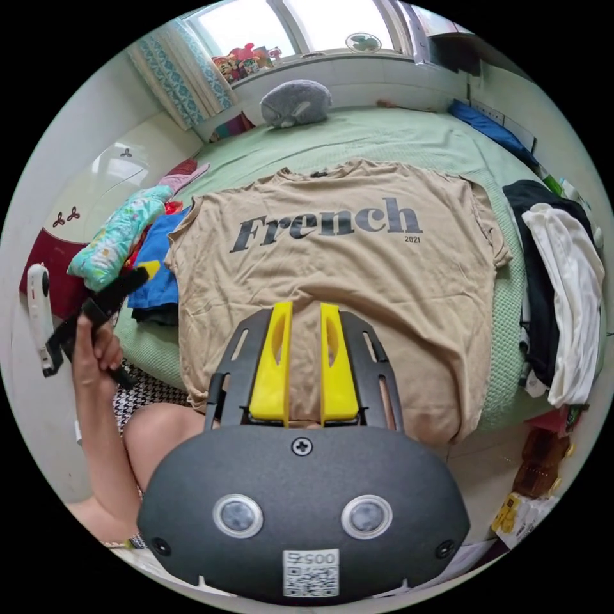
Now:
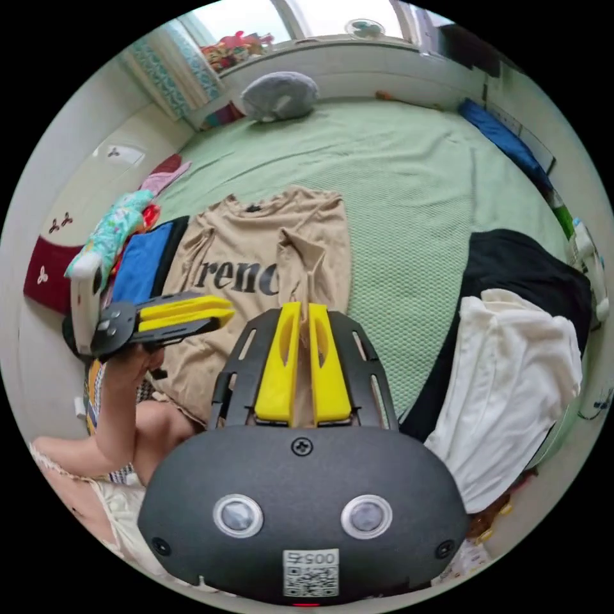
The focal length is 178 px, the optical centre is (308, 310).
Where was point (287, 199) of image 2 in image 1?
[351, 167]
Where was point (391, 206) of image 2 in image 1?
[441, 172]
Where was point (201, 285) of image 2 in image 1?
[271, 239]
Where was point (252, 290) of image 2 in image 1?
[350, 229]
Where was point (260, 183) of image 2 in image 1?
[312, 161]
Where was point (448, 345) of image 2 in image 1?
[527, 246]
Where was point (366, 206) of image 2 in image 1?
[423, 172]
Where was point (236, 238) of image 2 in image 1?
[307, 196]
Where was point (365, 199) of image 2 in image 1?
[419, 167]
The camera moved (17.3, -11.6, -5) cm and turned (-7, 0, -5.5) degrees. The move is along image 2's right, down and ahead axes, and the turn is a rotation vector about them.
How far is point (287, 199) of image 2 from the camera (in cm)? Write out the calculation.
Match in image 1: (351, 167)
Lens distortion: too large to triangulate
Depth by eye ≈ 32.8 cm
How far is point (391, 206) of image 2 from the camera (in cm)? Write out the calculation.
Match in image 1: (441, 172)
Lens distortion: too large to triangulate
Depth by eye ≈ 26.7 cm
